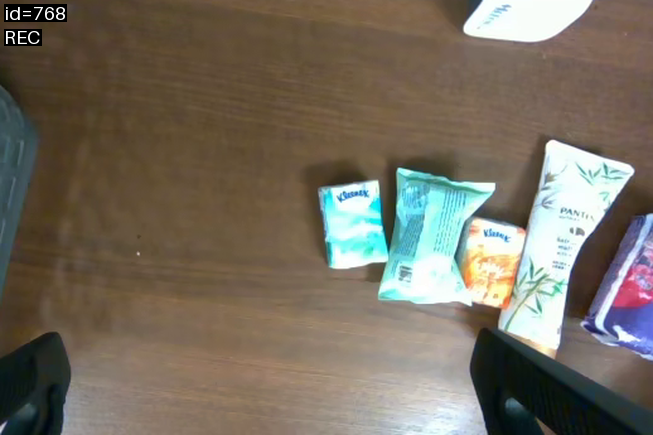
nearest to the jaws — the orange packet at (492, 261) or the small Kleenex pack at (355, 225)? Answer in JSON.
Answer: {"estimate": "small Kleenex pack"}
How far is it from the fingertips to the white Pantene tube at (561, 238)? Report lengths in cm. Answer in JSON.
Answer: {"estimate_cm": 36.9}
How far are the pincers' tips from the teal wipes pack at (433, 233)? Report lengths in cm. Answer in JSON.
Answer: {"estimate_cm": 29.6}
